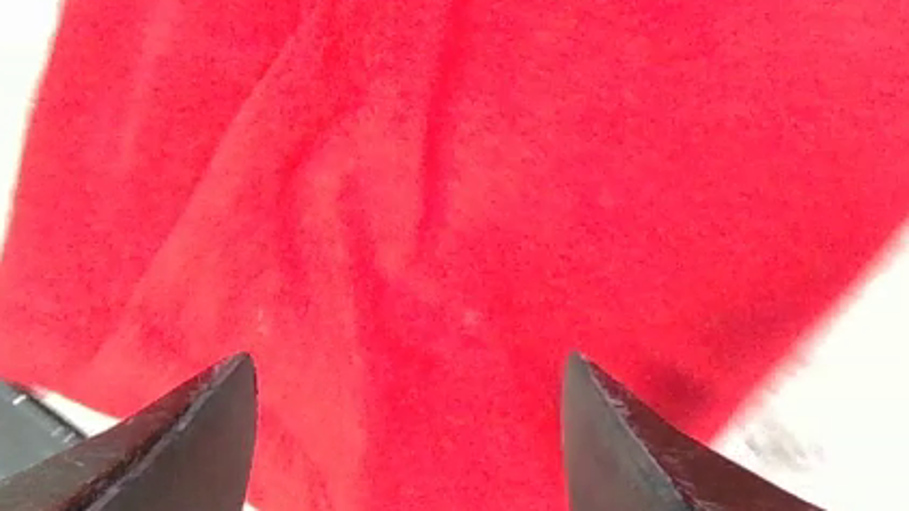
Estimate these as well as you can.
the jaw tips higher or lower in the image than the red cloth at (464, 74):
Lower.
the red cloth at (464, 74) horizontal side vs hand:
Right.
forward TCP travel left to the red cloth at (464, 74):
8 centimetres.
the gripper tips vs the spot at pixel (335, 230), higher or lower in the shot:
Lower.
